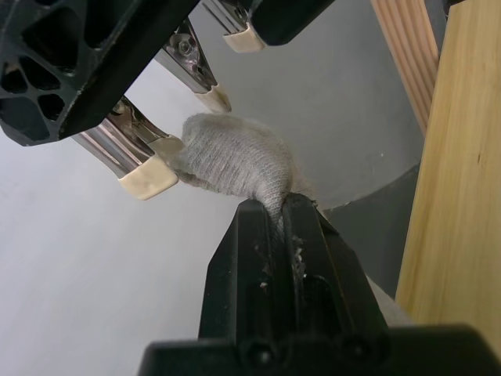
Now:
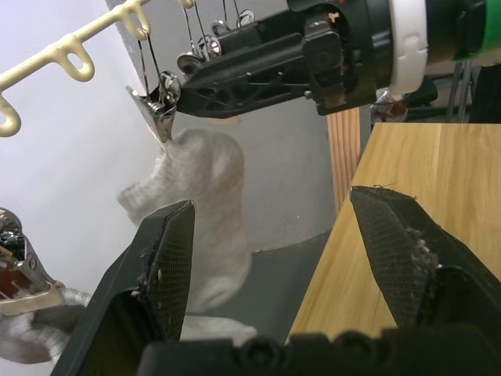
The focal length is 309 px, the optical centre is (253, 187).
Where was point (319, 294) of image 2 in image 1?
[423, 250]
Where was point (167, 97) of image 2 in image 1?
moved
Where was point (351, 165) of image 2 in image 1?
[428, 74]
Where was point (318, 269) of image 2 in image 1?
[413, 218]
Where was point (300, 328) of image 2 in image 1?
[407, 298]
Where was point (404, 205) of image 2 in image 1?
on the gripper
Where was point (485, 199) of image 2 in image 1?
out of view
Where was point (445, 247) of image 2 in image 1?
on the gripper
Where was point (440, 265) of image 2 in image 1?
on the gripper
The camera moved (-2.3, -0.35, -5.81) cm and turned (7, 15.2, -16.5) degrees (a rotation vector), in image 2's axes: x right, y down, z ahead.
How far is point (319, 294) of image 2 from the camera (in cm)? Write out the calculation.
Same point in image 1: (423, 250)
Lens distortion: small
Without the rotation = (423, 250) rotated by (-7, -15.2, 16.5) degrees = (305, 315)
Shift in y = 315 - 294 = 21 px
Pixels from centre = 315 - 187 = 128 px
Depth = (focal length * move down - pixels from centre * move ahead) / shift = (309 * (-0.35) - 128 * (-5.81)) / 21 = (-108.15 - (-743.68)) / 21 = 635.53 / 21 = 30.3 cm
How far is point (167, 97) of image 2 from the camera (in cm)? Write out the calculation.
Same point in image 1: it moved, so can't triangulate
Depth: about 14.5 cm
